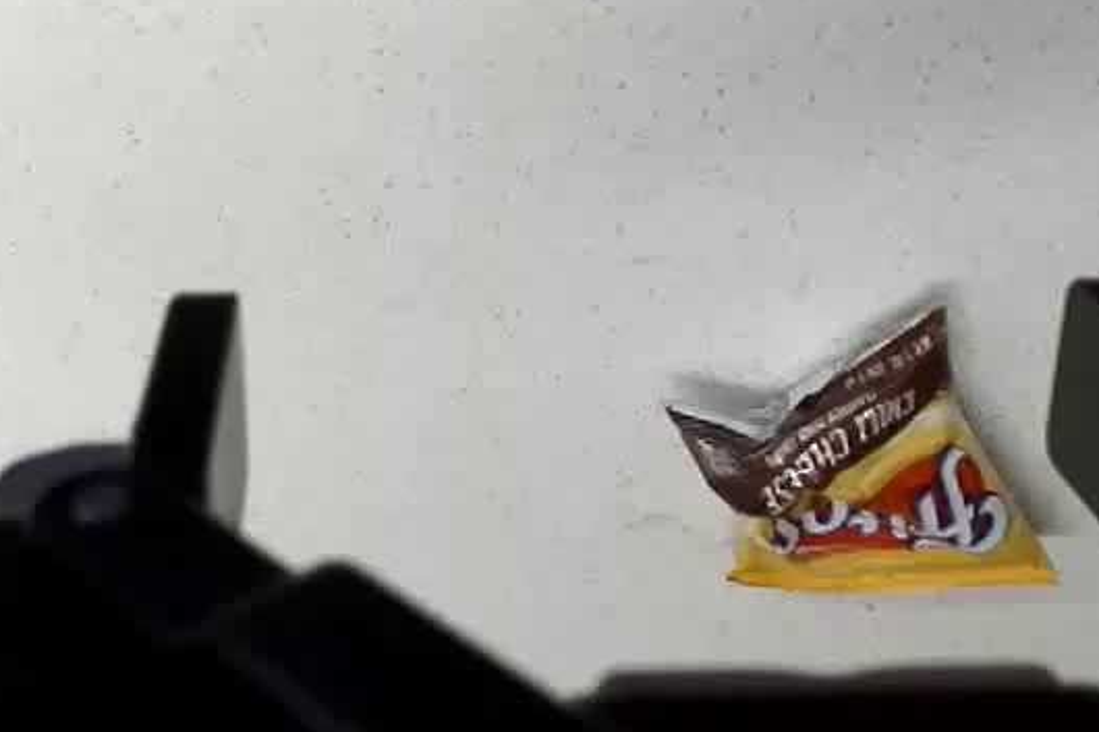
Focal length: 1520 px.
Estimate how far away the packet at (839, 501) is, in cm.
59.5
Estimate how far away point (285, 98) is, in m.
0.565
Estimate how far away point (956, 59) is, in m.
0.511
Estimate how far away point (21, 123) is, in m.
0.592
